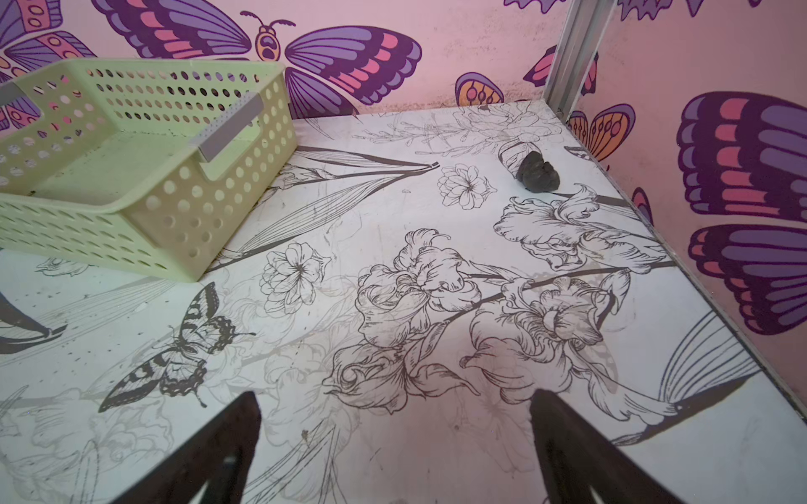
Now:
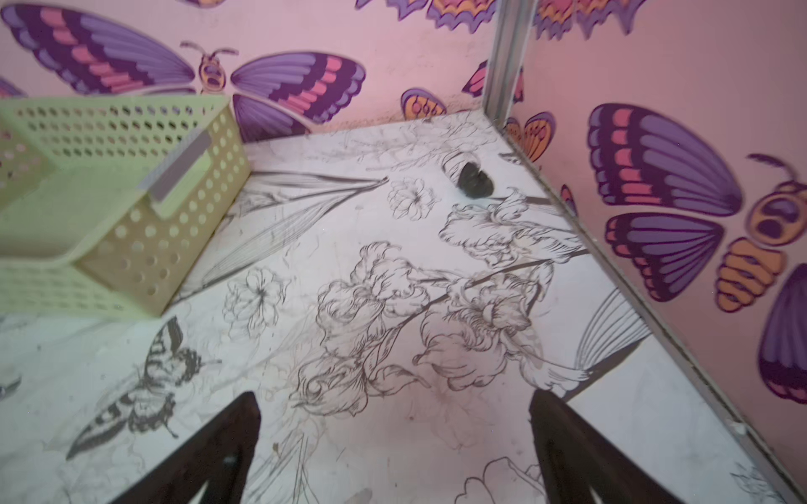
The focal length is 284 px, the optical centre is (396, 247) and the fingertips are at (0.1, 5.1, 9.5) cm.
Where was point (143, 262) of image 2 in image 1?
[187, 222]
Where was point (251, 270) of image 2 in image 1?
[291, 244]
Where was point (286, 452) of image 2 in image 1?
[315, 442]
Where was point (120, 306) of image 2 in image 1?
[162, 265]
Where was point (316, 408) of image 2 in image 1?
[350, 398]
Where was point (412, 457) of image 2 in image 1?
[456, 473]
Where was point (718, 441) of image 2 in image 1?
out of view
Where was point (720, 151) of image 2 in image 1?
out of view
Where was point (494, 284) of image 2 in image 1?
[558, 288]
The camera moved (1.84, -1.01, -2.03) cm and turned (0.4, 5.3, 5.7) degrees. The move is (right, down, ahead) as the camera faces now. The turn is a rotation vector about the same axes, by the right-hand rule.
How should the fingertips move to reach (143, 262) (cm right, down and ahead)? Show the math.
Same point in image 1: (187, 222)
Lens distortion: small, but non-square pixels can throw off triangulation
Depth ≈ 20.8 cm
Right of the camera = (x - centre x) · depth / focal length = (143 - 396) · 20.8 / 284 = -18.5 cm
Down from the camera = (y - centre y) · depth / focal length = (262 - 247) · 20.8 / 284 = 1.1 cm
Offset = (right, down, depth) - fingertips = (-18.5, 1.1, 20.8) - (0.1, 5.1, 9.5) = (-18.6, -4.0, 11.3) cm
Between the fingers? no
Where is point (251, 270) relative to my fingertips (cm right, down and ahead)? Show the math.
Same point in image 1: (291, 244)
Lens distortion: small, but non-square pixels can throw off triangulation
Depth ≈ 25.8 cm
Right of the camera ≈ -13.1 cm
Down from the camera ≈ 1.9 cm
Offset = (right, down, depth) - fingertips = (-13.1, 1.9, 25.8) - (0.1, 5.1, 9.5) = (-13.2, -3.2, 16.3) cm
Between the fingers? no
